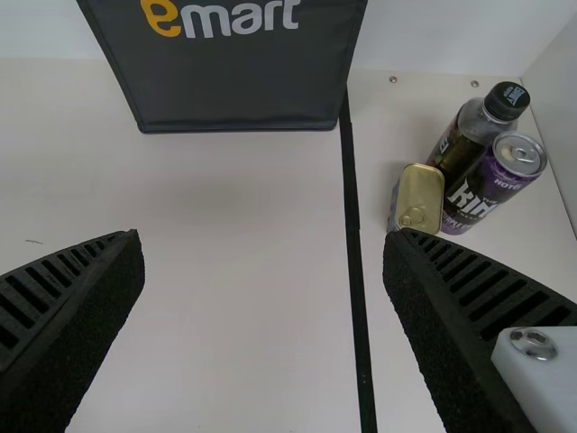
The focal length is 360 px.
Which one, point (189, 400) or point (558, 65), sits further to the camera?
point (558, 65)

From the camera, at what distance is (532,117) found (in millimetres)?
573

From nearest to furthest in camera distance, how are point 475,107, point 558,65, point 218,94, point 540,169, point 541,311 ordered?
point 541,311 < point 540,169 < point 475,107 < point 218,94 < point 558,65

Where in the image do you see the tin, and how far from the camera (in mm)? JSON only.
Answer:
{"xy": [418, 200], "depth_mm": 443}

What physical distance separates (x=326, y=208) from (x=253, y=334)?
0.188 meters

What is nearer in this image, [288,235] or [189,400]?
[189,400]

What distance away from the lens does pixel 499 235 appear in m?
0.480

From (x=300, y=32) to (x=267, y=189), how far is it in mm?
203

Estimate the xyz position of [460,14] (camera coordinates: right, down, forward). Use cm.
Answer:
(24.7, -29.0, 50.6)

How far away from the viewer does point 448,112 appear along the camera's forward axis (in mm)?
567

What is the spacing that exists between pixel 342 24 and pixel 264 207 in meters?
0.236

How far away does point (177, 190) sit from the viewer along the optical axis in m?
0.486

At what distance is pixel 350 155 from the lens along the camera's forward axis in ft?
1.715

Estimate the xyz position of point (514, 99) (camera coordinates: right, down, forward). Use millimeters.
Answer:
(233, -120, 363)

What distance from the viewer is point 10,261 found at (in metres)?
0.434

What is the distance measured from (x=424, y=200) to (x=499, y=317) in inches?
15.47

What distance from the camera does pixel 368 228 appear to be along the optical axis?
0.475 metres

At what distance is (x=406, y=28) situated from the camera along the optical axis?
1.726 ft
